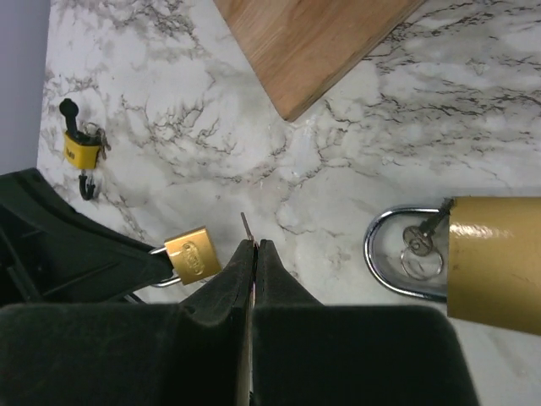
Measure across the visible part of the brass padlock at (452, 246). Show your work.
True span ≈ 5.9 cm
Endpoints: (452, 205), (452, 316)
Span in pixels = 316 − 205 = 111 px
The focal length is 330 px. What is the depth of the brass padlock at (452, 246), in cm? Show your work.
Depth = focal length × true span / span in pixels = 330 × 5.9 / 111 = 17.5 cm
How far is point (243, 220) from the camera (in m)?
0.283
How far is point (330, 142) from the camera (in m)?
0.232
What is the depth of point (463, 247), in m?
0.169
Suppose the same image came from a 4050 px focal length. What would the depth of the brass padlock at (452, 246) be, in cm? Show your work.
Depth = focal length × true span / span in pixels = 4050 × 5.9 / 111 = 215.3 cm
